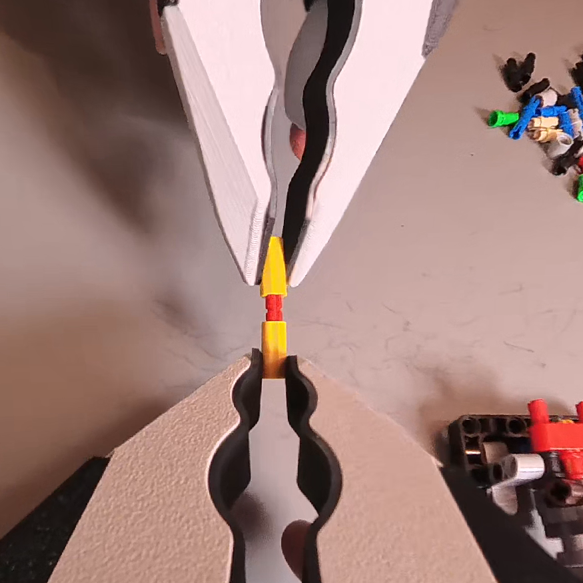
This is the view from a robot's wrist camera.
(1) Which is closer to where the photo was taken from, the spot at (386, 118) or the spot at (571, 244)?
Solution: the spot at (386, 118)
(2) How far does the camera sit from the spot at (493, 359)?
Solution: about 196 mm
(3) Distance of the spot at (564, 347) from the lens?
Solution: about 204 mm
